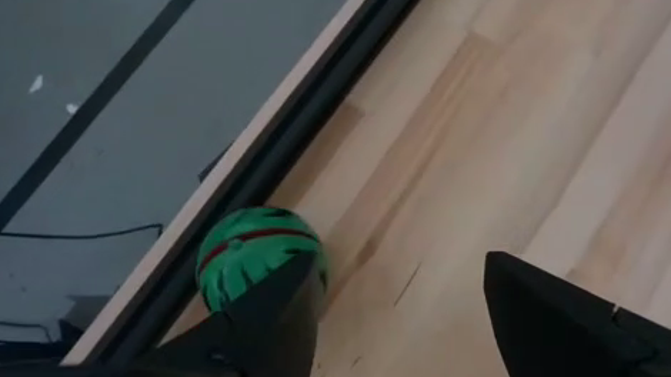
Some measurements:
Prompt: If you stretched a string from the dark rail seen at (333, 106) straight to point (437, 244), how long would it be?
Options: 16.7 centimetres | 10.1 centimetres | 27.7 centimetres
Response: 10.1 centimetres

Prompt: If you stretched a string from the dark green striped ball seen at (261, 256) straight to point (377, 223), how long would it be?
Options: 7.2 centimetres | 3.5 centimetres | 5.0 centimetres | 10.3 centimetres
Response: 7.2 centimetres

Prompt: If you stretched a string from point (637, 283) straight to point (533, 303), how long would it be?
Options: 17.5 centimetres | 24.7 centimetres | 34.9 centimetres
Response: 17.5 centimetres

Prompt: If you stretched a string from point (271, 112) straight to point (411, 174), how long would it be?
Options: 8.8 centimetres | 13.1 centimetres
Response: 8.8 centimetres

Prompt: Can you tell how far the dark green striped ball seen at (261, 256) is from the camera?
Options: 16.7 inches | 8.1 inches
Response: 8.1 inches

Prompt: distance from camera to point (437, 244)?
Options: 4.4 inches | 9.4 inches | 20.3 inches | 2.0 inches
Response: 9.4 inches

